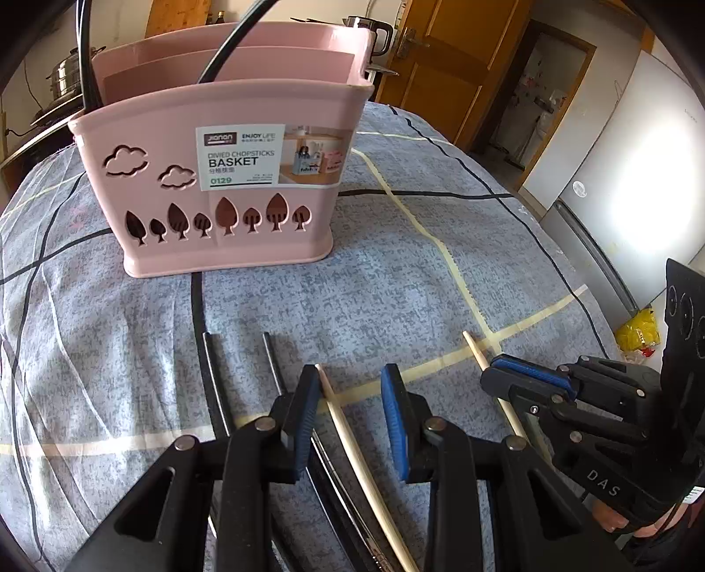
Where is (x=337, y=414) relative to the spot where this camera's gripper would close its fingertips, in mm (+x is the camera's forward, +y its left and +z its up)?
(-13, 5, -16)

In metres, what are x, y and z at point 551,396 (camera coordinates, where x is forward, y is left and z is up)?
(0.103, -0.103, -0.048)

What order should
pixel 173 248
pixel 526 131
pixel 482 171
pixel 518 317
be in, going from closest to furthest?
pixel 173 248 < pixel 518 317 < pixel 482 171 < pixel 526 131

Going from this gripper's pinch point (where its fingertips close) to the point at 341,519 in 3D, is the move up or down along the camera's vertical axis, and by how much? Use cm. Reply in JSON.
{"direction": "down", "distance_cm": 5.9}

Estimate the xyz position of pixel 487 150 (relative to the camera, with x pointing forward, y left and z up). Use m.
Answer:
(2.564, -1.668, 1.832)

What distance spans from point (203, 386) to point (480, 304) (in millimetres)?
177

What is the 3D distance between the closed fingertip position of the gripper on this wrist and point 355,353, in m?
0.012

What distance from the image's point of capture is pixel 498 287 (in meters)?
0.188

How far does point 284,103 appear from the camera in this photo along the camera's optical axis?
0.083m

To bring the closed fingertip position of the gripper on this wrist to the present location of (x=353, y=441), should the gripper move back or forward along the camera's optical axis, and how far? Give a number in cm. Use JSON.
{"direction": "back", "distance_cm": 2.0}

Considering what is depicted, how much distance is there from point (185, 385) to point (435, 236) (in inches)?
7.72

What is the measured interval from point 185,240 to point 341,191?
0.133 meters

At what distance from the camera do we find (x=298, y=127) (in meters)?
0.095

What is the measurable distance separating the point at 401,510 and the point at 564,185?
2812 millimetres

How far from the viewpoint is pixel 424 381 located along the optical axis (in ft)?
0.443

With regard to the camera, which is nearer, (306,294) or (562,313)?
(306,294)

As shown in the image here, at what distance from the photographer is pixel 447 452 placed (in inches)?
2.53

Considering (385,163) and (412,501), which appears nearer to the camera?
(412,501)

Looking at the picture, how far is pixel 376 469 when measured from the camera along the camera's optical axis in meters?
0.106

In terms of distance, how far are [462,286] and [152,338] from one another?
196 millimetres

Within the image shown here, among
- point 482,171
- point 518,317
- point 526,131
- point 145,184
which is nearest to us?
point 145,184

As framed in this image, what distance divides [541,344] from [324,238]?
179 millimetres

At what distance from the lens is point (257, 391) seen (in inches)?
4.51

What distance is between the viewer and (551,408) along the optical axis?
98 mm

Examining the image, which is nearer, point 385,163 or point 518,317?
point 518,317

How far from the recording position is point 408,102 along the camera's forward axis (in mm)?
1088

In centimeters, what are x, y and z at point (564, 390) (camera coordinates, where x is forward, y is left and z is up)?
(10.6, -11.6, -4.7)
